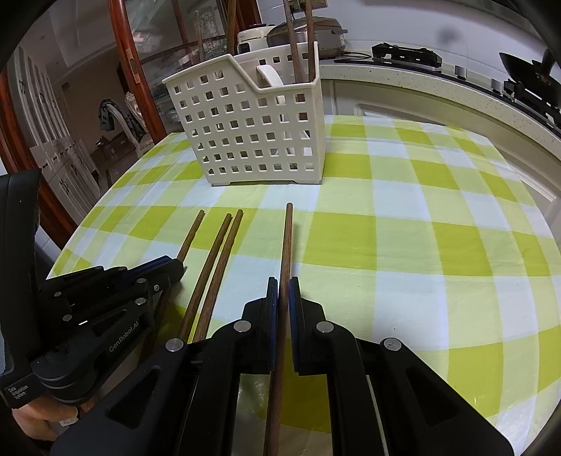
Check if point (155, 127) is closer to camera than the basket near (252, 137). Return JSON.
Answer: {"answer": false}
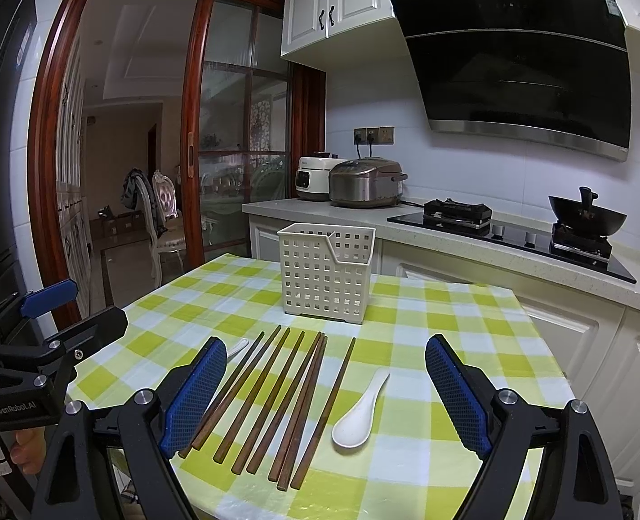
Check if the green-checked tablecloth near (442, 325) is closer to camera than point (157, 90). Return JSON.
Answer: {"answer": true}
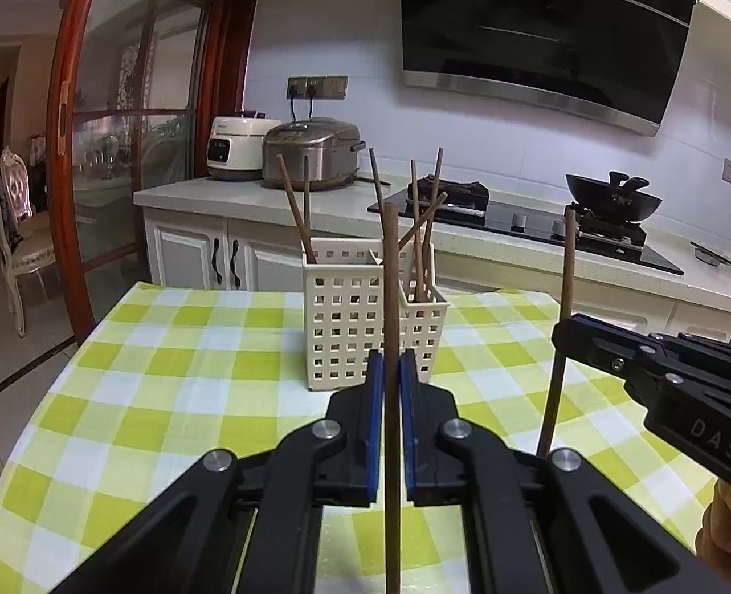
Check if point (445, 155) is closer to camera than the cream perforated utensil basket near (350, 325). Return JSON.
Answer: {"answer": false}
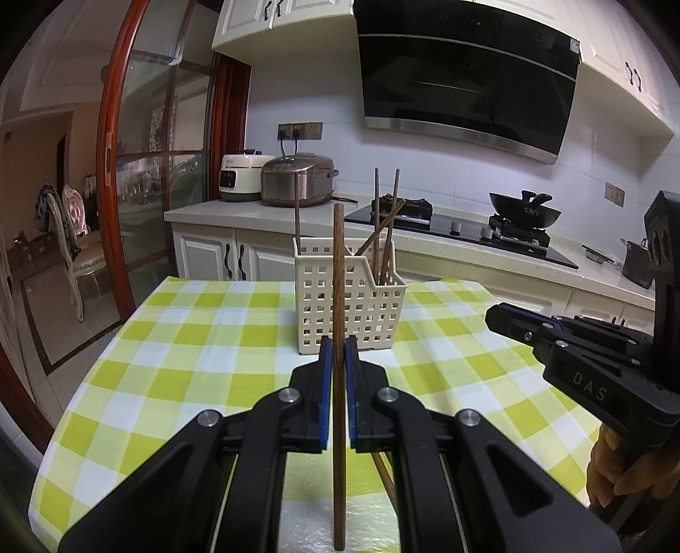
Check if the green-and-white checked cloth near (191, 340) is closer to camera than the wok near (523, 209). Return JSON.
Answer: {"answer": true}
